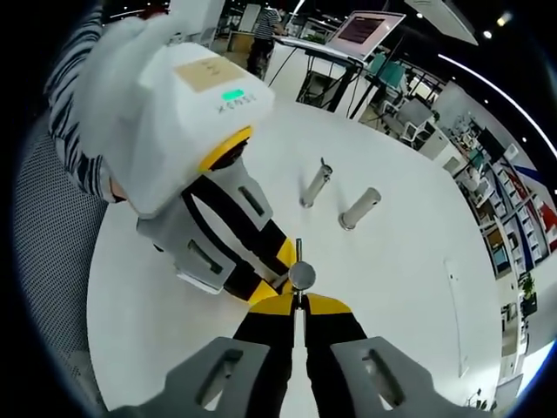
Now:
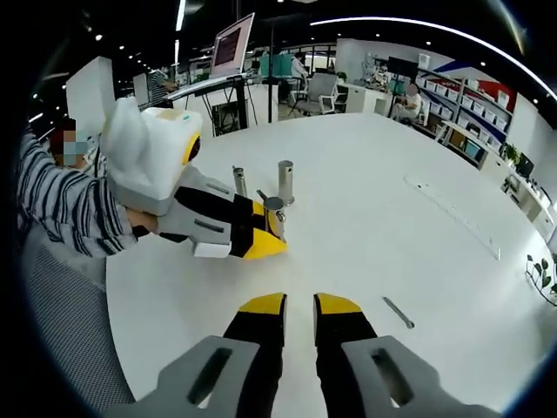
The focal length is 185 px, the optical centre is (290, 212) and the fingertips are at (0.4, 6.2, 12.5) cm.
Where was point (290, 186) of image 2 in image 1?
[361, 214]
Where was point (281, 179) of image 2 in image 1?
[359, 204]
